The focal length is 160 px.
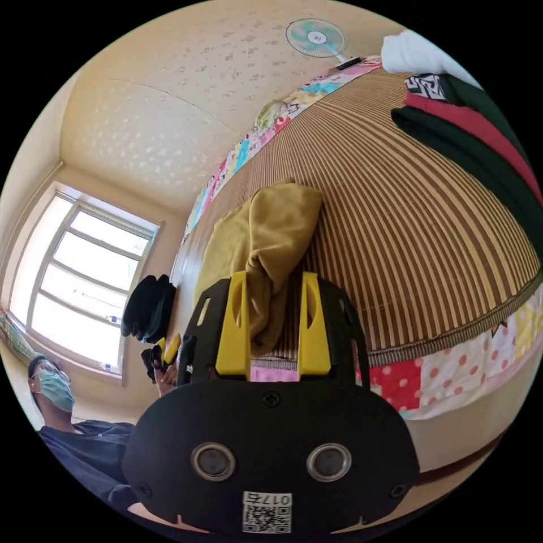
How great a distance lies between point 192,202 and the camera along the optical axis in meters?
2.01

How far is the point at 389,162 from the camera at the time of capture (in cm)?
17.8

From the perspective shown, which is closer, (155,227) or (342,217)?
(342,217)

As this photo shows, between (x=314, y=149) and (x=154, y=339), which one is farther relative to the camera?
(x=154, y=339)

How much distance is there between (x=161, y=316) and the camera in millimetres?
884

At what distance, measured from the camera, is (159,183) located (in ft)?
5.40

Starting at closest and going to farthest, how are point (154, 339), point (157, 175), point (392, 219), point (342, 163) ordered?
1. point (392, 219)
2. point (342, 163)
3. point (154, 339)
4. point (157, 175)

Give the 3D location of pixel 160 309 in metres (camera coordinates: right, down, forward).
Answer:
(-0.714, 0.212, 0.892)

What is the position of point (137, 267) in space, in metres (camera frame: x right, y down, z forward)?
(-1.854, -0.128, 1.781)

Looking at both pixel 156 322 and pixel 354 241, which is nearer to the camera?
pixel 354 241

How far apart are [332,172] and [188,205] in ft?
7.83

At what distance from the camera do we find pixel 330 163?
28.5 centimetres

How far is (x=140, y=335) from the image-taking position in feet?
2.61

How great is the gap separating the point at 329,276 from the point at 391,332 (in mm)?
108

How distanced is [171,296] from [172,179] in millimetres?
1663

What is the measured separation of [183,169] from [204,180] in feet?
1.01

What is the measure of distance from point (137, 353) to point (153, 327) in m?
1.21

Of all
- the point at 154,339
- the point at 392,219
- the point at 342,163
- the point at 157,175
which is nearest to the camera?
the point at 392,219

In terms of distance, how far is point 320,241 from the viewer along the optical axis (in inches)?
9.47

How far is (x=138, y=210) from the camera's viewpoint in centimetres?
174.7

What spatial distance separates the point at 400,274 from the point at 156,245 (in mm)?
2496

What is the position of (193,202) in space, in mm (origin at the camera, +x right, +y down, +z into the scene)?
(-1101, -1088, 2013)

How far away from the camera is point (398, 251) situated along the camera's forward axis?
151 millimetres
